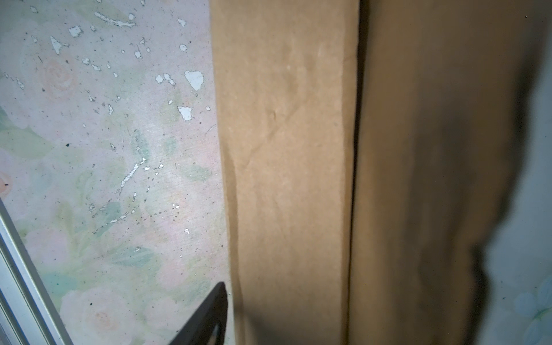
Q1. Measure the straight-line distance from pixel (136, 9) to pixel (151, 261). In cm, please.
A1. 26.2 centimeters

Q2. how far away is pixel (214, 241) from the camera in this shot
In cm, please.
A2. 23.9 centimeters

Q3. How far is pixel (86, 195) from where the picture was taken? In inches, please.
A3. 8.8 inches

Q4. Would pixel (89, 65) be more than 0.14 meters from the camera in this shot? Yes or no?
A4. yes

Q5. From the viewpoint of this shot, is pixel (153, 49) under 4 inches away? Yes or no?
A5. no

